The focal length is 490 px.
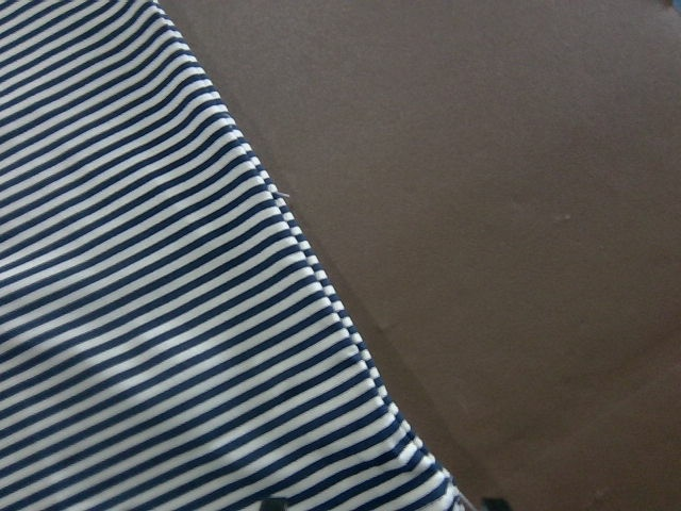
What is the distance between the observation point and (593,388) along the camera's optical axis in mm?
168

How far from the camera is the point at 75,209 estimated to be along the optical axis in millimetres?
192

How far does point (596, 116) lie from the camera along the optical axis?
18.5 cm

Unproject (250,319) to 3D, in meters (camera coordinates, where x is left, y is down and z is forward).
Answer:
(0.033, 0.024, 0.178)

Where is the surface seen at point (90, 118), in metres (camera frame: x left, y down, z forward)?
(0.102, -0.055, 0.199)

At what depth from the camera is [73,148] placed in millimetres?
197

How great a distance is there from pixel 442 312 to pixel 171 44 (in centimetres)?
14.9

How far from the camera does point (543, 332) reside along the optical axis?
17.2 centimetres

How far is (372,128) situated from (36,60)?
0.477 ft

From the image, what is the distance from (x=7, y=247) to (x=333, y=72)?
145mm

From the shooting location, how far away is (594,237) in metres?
0.177

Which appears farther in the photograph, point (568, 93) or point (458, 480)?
point (568, 93)

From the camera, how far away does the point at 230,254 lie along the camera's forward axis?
0.182 m

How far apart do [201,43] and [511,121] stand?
0.128 meters

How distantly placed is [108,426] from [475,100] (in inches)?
7.14

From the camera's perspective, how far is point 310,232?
185 mm

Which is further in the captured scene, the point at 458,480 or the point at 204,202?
the point at 204,202

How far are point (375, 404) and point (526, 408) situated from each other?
5.2cm

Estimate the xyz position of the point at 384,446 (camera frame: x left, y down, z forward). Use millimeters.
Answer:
(-14, 64, 165)

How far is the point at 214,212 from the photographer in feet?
0.609
